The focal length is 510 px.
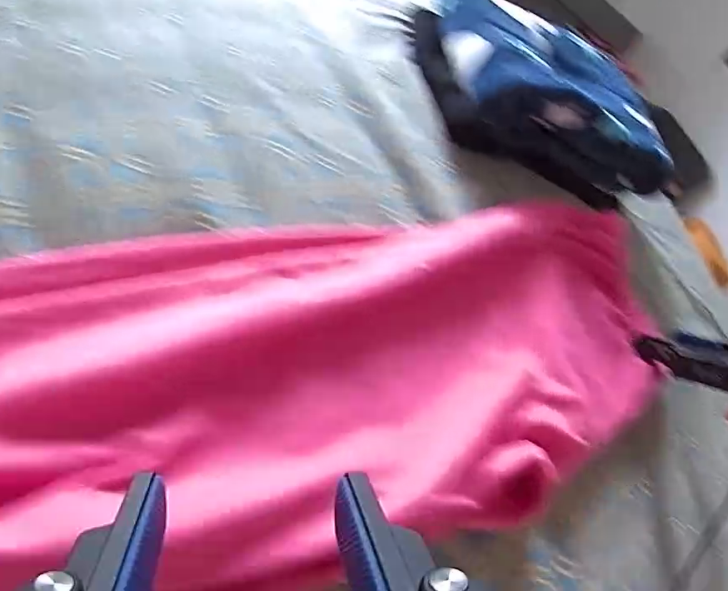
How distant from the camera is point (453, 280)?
0.965ft

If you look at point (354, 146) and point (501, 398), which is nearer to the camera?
point (501, 398)

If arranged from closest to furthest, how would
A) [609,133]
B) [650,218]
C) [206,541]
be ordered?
[206,541]
[609,133]
[650,218]

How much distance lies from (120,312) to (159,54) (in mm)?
206

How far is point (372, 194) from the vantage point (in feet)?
1.03

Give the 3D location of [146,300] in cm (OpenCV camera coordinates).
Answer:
(-9.0, 0.1, 20.0)

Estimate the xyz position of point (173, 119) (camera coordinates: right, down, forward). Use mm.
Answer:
(-104, -105, 270)

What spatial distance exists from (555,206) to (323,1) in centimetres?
30.1

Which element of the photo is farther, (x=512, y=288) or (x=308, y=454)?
(x=512, y=288)

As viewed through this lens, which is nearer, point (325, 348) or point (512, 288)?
point (325, 348)

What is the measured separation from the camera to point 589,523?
0.875ft

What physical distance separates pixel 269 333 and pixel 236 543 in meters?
0.09

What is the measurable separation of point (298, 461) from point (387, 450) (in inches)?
1.64

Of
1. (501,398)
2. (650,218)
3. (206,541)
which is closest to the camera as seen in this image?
(206,541)

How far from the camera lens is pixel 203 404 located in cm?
18.9

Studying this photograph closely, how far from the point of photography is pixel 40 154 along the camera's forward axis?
21.5 cm

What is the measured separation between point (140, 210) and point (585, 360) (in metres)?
0.29

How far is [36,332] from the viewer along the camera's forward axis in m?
0.17

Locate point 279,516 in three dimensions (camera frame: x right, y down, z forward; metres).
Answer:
(-0.029, 0.080, 0.171)

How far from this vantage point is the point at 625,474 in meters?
0.30

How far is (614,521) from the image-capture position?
0.905 feet

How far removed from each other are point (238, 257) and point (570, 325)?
0.23 meters

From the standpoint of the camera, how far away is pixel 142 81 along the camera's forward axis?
0.907ft
